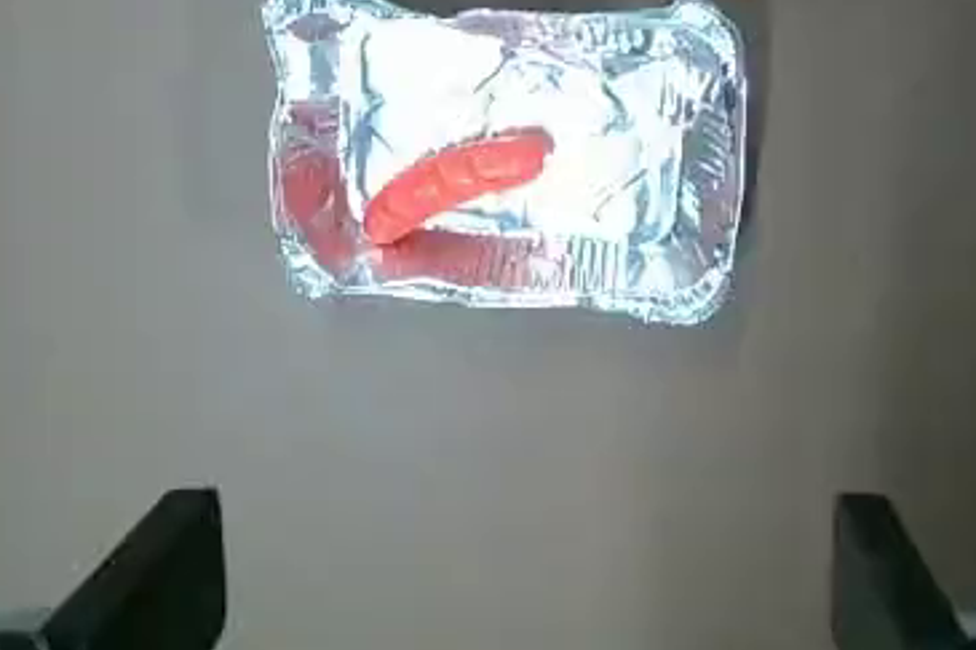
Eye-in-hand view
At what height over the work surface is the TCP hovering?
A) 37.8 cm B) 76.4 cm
A

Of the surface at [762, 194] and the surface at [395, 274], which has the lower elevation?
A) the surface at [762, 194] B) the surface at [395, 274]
A

